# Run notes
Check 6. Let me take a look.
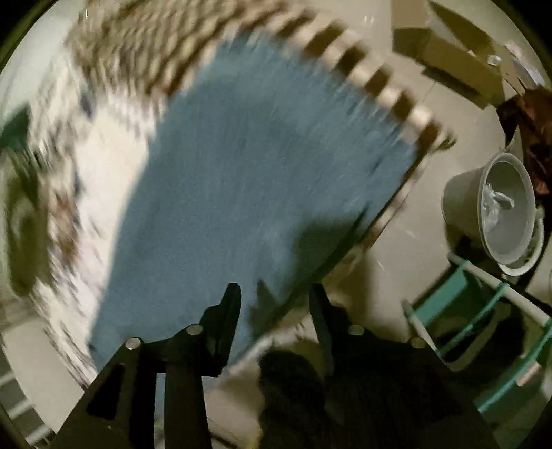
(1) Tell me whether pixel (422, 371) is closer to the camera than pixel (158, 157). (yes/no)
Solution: Yes.
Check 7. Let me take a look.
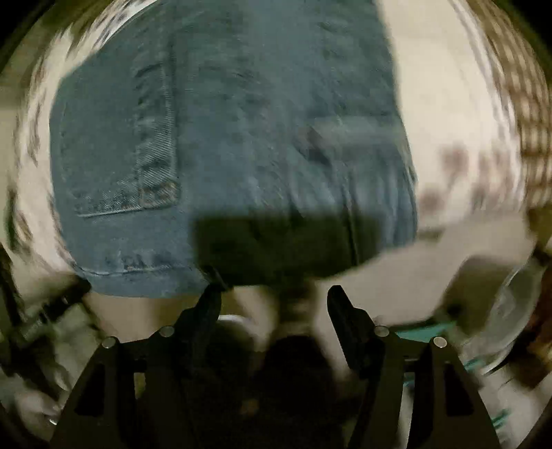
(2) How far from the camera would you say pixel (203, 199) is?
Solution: 9.2 cm.
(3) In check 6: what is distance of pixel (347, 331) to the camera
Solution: 7.4 cm.
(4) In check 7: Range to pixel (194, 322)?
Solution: 7.9 cm.
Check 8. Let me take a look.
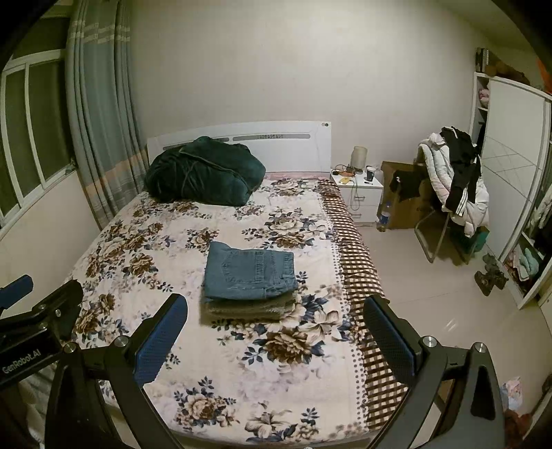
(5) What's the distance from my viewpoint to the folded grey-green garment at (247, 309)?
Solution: 56.3 cm.
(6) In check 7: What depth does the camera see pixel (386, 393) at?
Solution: 4.1 cm.
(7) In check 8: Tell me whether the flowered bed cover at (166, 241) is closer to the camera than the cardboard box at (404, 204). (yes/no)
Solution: Yes.
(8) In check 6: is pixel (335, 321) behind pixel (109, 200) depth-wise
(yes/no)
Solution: No.
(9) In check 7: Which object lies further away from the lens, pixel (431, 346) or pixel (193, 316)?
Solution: Pixel (193, 316).
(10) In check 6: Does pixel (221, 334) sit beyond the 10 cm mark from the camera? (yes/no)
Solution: No.
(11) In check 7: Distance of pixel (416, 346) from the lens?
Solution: 6.3 cm.
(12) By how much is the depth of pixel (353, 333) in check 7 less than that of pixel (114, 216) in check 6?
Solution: 11.4 cm.
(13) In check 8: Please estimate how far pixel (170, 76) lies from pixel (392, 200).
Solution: 199.9 cm.
